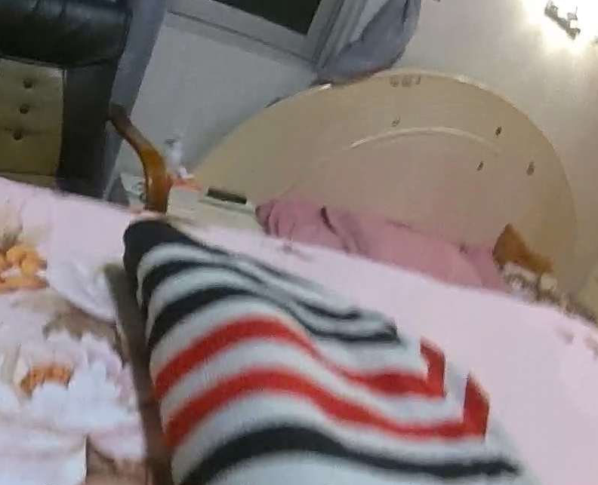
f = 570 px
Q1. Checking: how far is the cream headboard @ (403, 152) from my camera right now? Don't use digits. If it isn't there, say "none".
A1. two hundred one centimetres

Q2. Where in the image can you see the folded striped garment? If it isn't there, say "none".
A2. (312, 416)

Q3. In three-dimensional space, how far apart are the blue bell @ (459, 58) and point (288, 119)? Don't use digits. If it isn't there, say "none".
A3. none

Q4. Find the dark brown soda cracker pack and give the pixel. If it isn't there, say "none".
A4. none

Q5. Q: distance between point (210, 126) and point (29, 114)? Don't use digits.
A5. sixty-six centimetres

